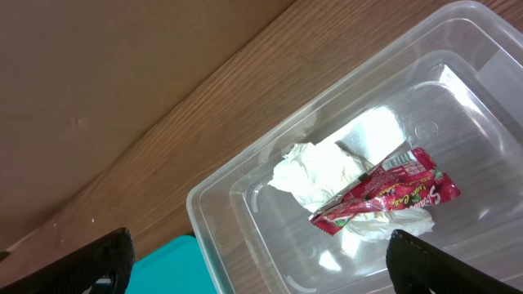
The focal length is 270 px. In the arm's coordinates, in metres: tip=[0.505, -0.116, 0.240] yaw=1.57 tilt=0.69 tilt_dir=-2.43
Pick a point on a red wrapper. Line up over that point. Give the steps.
Red wrapper: at (404, 184)
Spot straight below the gripper: (349, 194)
Error right in the picture ~ 0.047 m
Error up in the picture ~ 0.011 m
Picture right, in the arm's axes = (cos(yaw), sin(yaw)) = (cos(1.57), sin(1.57)) = (0.001, 1.000)
Picture up, in the arm's axes = (-sin(yaw), cos(yaw)) = (-1.000, 0.001)
Move = error right * picture right + error up * picture up = 0.047 * (0.001, 1.000) + 0.011 * (-1.000, 0.001) = (-0.011, 0.047) m
New position = tip + move = (0.505, -0.116) + (-0.011, 0.047) = (0.494, -0.069) m
Length of the move = sqrt((-0.011)**2 + 0.047**2) = 0.048 m
Lined up before the move (within 0.02 m)? 0.048 >= 0.02, so no
